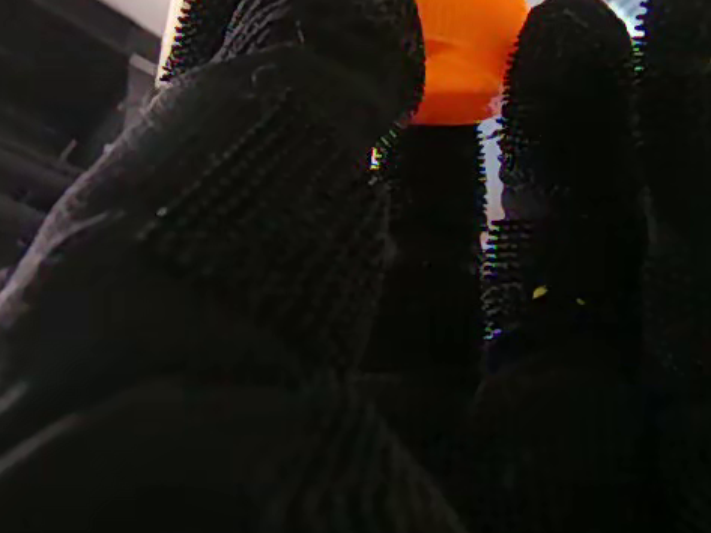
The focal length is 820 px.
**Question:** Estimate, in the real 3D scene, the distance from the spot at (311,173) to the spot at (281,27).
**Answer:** 2.2 cm.

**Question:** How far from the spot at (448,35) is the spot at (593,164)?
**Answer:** 2.8 cm.

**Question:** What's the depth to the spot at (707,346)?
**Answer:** 10.1 cm.

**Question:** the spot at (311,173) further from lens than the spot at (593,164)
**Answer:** No.

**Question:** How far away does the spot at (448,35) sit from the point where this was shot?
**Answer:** 11.9 cm.

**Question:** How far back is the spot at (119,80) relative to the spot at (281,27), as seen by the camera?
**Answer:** 368.2 cm.

